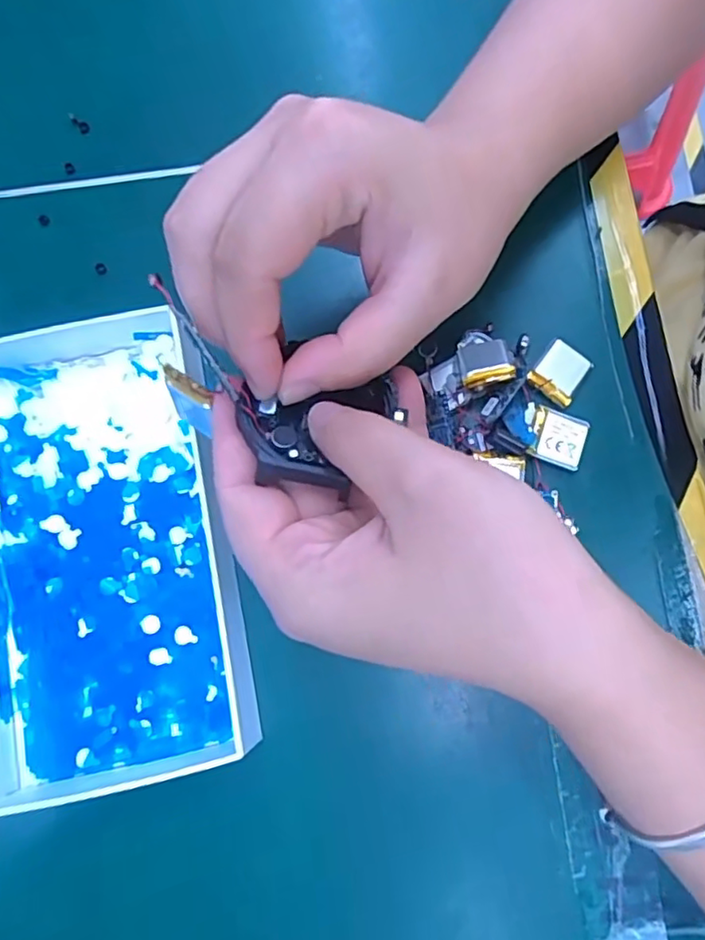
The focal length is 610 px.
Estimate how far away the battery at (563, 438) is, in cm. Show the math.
Endpoints: (532, 423), (586, 441)
True size ~ 2.4 cm
Size in the image = sqrt((586 - 532)**2 + (441 - 423)**2) = 57 px
Depth = focal length * true size / size in the image = 610 * 2.4 / 57 = 25.7 cm
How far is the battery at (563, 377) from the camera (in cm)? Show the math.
Endpoints: (577, 351), (543, 395)
True size ~ 2.4 cm
Size in the image = sqrt((577 - 543)**2 + (395 - 351)**2) = 56 px
Depth = focal length * true size / size in the image = 610 * 2.4 / 56 = 26.1 cm
